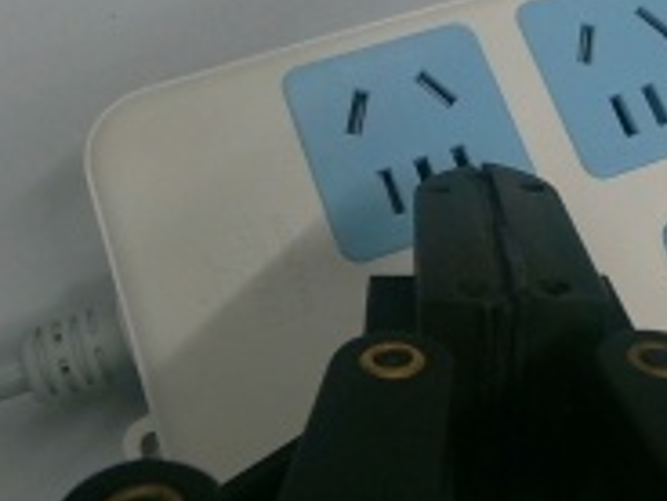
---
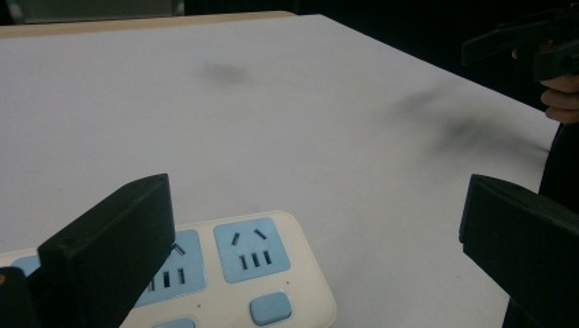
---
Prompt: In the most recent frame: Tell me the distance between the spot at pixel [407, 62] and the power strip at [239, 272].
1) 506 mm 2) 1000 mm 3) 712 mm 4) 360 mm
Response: 1

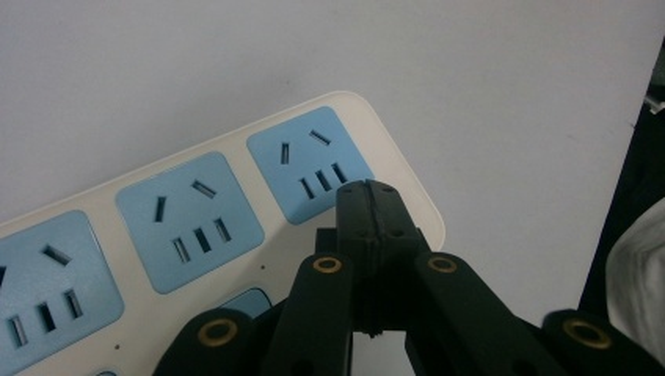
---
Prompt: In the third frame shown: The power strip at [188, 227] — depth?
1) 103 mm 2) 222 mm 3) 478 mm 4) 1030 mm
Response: 1

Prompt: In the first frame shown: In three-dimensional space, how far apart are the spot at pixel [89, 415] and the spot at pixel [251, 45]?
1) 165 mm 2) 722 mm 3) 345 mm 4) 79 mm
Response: 4

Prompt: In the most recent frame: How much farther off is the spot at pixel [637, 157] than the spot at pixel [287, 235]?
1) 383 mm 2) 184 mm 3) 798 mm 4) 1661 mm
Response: 2

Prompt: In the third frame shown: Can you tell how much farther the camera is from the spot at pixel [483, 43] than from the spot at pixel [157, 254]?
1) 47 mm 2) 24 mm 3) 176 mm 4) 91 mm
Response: 4

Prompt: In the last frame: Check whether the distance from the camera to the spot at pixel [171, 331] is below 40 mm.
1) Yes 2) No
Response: 2

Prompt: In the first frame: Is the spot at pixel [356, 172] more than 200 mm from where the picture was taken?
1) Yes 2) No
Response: 2

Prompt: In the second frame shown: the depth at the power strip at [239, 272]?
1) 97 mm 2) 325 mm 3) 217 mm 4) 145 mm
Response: 4

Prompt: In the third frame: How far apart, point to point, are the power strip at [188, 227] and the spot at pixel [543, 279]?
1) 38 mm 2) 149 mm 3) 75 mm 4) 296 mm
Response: 2

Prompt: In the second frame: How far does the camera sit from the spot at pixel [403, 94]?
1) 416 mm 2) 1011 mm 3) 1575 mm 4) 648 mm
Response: 1

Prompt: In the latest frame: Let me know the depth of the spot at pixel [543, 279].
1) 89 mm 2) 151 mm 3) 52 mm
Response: 2

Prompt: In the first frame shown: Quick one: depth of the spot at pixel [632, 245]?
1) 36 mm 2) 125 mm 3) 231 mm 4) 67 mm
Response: 2

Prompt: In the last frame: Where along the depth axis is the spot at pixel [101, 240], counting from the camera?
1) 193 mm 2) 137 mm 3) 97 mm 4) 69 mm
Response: 3

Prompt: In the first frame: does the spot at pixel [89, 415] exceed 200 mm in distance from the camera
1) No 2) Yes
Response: 1

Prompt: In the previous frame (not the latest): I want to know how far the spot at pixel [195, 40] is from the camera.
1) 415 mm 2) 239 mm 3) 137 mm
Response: 1

